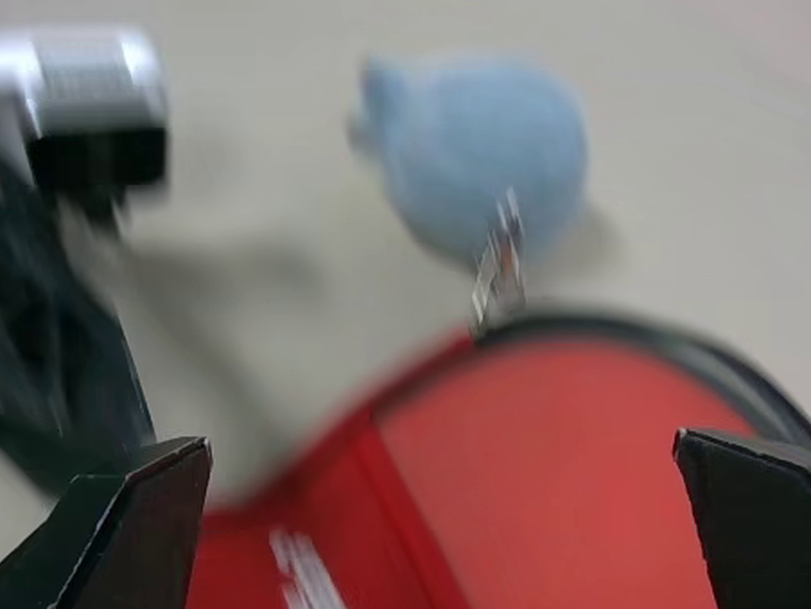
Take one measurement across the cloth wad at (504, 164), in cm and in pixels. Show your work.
Actual size ~ 7.2 cm
Opposite edges: (377, 164), (587, 164)
Size in the image = 587 - 377 = 210 px
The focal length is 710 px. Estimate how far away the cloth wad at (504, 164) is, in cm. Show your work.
Distance = focal length * actual size / size in the image = 710 * 7.2 / 210 = 24.3 cm
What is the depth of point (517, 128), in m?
0.230
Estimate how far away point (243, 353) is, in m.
0.244
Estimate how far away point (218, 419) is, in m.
0.229
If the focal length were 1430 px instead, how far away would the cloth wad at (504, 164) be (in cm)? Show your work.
Distance = focal length * actual size / size in the image = 1430 * 7.2 / 210 = 49.0 cm
